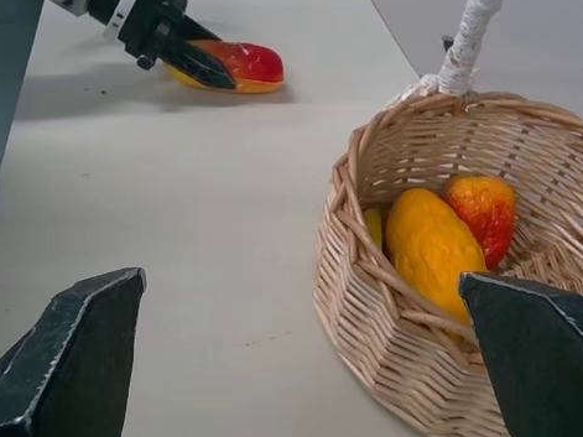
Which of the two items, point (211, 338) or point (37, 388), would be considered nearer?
point (37, 388)

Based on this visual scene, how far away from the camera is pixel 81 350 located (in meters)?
0.066

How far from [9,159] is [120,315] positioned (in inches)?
13.56

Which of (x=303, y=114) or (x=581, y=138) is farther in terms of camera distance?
(x=303, y=114)

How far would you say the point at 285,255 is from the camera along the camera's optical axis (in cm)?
34.1

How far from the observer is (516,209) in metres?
0.357

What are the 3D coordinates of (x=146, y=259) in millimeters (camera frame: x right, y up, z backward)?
(-97, -27, -324)

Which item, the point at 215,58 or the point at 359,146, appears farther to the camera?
the point at 215,58

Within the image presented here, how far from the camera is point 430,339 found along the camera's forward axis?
21.4 centimetres

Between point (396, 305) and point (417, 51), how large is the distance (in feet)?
1.334

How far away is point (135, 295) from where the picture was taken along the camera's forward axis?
91mm

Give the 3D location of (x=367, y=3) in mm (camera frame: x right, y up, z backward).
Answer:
(92, 263, -607)

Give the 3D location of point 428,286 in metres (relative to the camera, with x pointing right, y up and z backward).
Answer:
(0.075, -0.037, -0.271)

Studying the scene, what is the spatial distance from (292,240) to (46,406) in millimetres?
295

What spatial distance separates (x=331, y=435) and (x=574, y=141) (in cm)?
23.4

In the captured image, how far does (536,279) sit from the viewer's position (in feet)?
1.116

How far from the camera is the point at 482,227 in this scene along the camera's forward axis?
33.4 cm

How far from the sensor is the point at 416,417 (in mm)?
261

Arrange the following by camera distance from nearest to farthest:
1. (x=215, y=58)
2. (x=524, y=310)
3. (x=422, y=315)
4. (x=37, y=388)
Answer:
(x=37, y=388)
(x=524, y=310)
(x=422, y=315)
(x=215, y=58)

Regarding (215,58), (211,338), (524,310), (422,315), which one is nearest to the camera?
(524,310)

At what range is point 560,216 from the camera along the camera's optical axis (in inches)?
13.38

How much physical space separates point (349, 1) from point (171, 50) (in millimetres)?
285

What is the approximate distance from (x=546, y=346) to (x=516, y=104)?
280mm
